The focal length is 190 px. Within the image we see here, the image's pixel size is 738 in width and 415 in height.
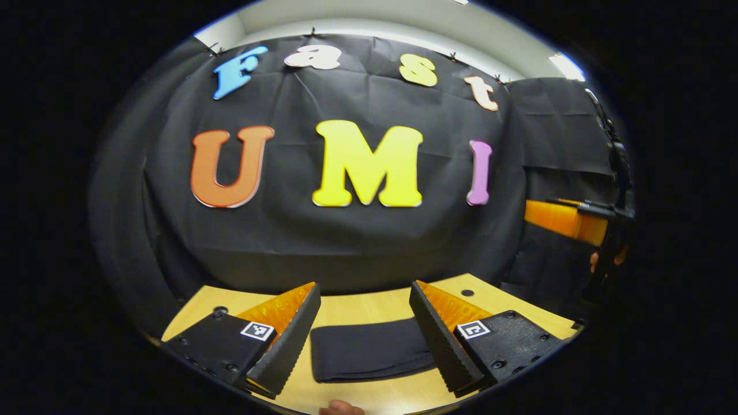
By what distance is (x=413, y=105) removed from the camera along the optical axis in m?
0.550

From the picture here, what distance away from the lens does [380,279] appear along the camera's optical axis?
0.610m

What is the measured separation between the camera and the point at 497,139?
2.077 ft

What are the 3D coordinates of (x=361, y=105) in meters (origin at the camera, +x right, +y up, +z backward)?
(-0.021, 0.389, -0.506)

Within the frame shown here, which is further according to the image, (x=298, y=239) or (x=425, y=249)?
(x=425, y=249)

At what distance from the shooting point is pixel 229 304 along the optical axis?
391 mm

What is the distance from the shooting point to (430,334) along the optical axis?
7.2cm

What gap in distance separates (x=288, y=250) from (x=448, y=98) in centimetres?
86.2

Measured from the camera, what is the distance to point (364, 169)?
53.0 cm

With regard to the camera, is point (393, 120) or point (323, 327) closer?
point (323, 327)

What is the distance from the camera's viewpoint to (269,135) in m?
0.438

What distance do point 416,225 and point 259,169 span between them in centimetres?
52.7

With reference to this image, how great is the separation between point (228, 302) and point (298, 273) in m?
0.294

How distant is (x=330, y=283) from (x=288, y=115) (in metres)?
0.614

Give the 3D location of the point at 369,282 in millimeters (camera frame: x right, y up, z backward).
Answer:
(3, -278, -599)

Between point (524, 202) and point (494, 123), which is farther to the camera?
point (524, 202)

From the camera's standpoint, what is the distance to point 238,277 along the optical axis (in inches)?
17.79
